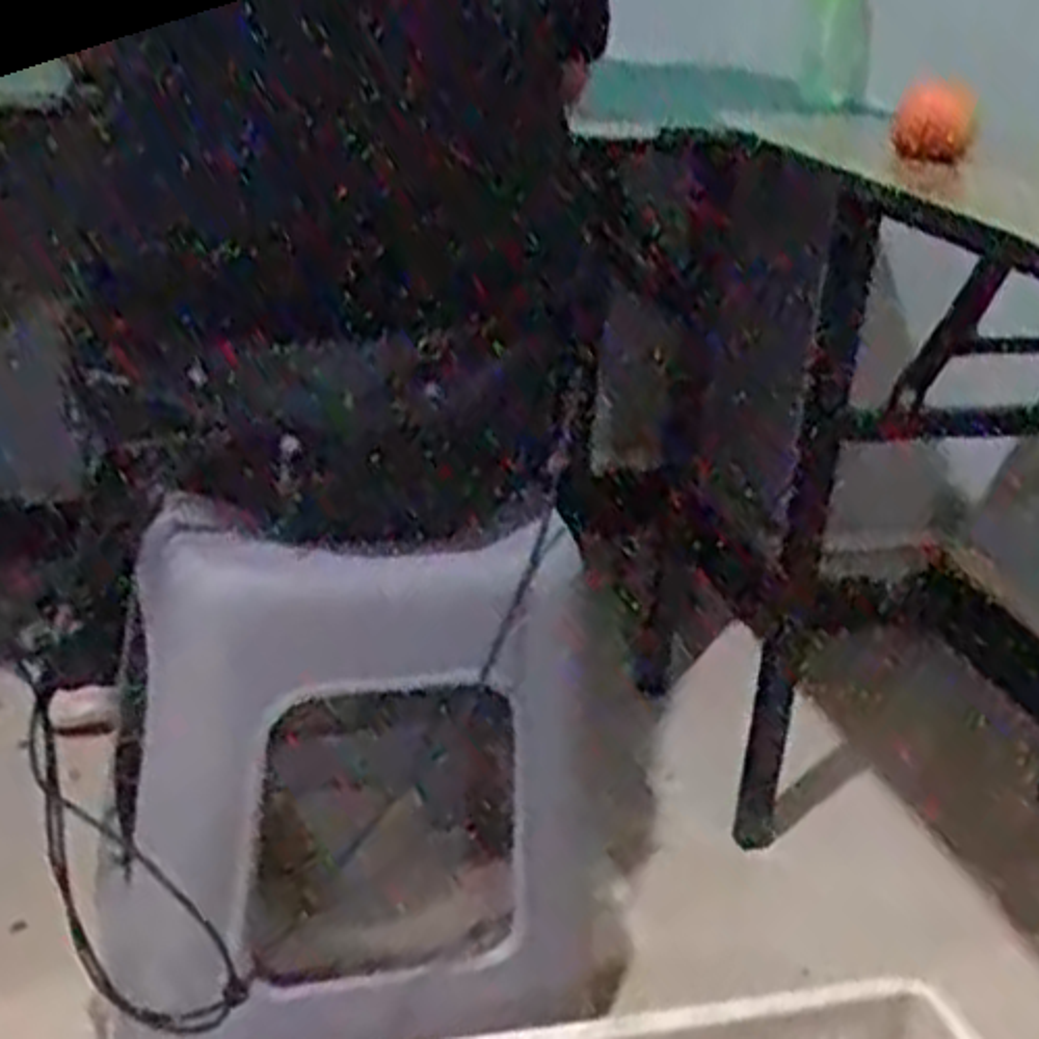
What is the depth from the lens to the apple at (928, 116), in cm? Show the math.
Edge pixels: (890, 124), (976, 123)
Real span across the line of sight ≈ 7.1 cm
Span in pixels = √((976 - 890)² + (124 - 123)²) = 86 px
Focal length ≈ 1410 px
Distance from the camera = focal length · real span / span in pixels = 1410 · 7.1 / 86 = 116.4 cm
